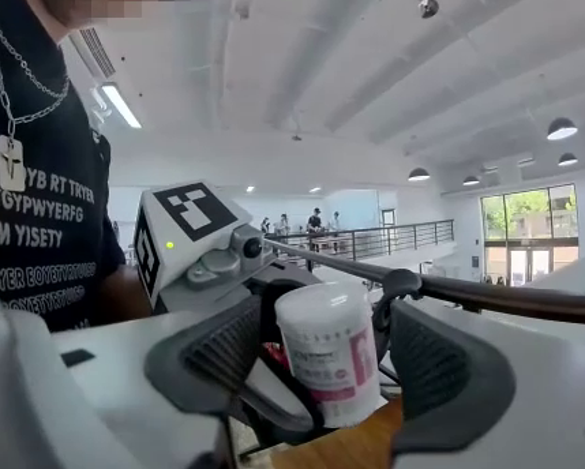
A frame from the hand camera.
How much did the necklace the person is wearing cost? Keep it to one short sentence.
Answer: Can't tell the necklace's price from a photo.
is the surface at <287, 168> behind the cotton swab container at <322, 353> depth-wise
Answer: Yes
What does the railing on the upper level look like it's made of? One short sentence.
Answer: The railing looks like it's made of dark metal.
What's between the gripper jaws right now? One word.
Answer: Container
